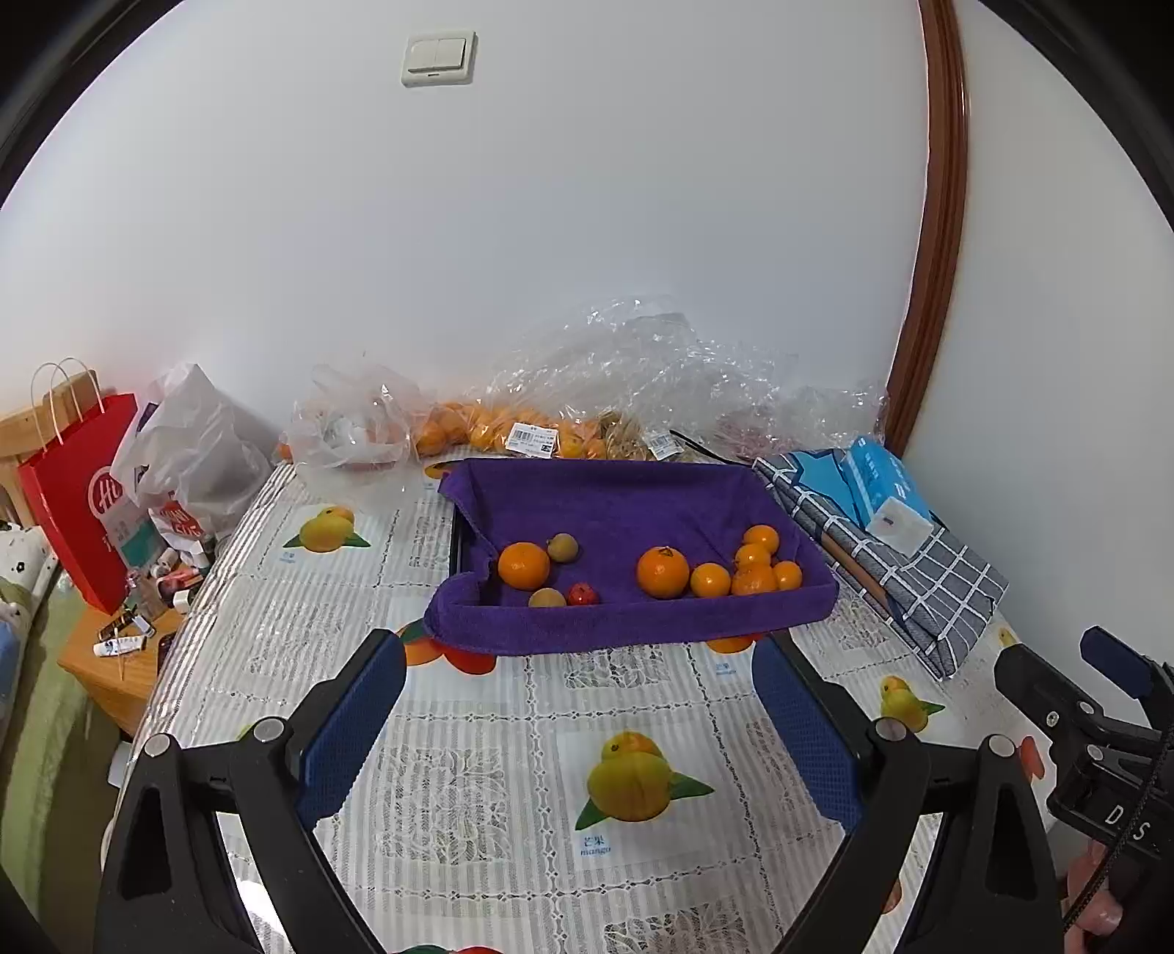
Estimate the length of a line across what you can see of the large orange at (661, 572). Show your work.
True size ≈ 4.4 cm
Edges: (636, 572), (689, 572)
Size in the image = 689 − 636 = 53 px
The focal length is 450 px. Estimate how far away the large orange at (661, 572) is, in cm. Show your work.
Depth = focal length × true size / size in the image = 450 × 4.4 / 53 = 37.4 cm
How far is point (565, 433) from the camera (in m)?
0.535
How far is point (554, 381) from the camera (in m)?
0.570
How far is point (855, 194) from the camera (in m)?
0.479
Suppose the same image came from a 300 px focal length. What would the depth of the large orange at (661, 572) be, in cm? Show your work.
Depth = focal length × true size / size in the image = 300 × 4.4 / 53 = 24.9 cm
